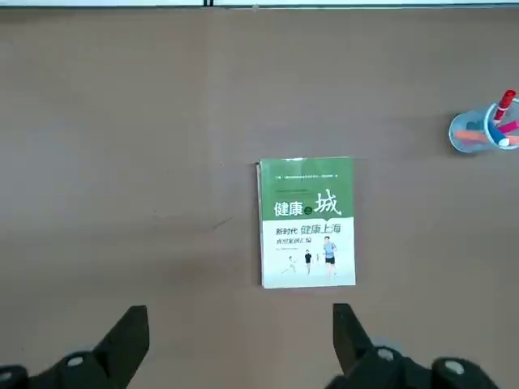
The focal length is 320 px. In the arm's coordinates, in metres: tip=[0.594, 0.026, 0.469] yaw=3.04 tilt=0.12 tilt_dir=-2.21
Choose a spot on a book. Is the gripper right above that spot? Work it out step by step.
Book: at (305, 194)
Where the gripper would land: (243, 220)
Gap right in the picture ≈ 0.113 m
Gap up in the picture ≈ 0.051 m
Picture right, in the arm's axes = (cos(yaw), sin(yaw)) = (cos(3.04), sin(3.04)) = (-0.995, 0.101)
Picture up, in the arm's axes = (-sin(yaw), cos(yaw)) = (-0.101, -0.995)
Move = gap right × picture right + gap up × picture up = 0.113 × (-0.995, 0.101) + 0.051 × (-0.101, -0.995) = (-0.118, -0.039) m
Target = tip + move = (0.594, 0.026) + (-0.118, -0.039) = (0.476, -0.013) m
Length of the move = √((-0.118)² + (-0.039)²) = 0.124 m
Lined up (within 0.02 m)? 0.124 ≥ 0.02, so no
